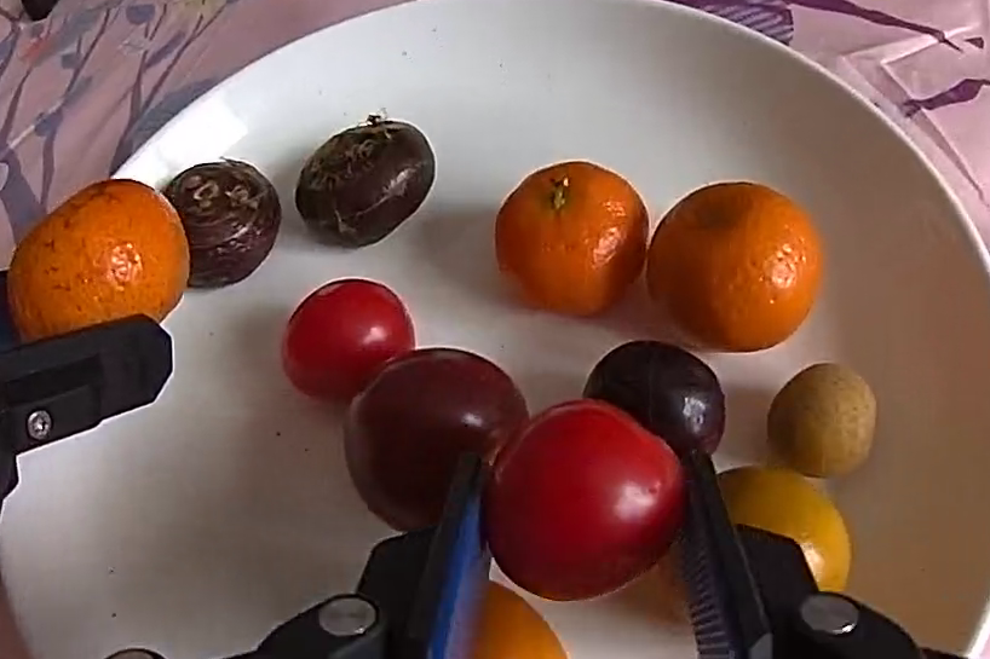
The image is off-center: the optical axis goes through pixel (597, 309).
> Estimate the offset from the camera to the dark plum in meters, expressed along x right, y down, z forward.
(-0.031, 0.026, 0.139)
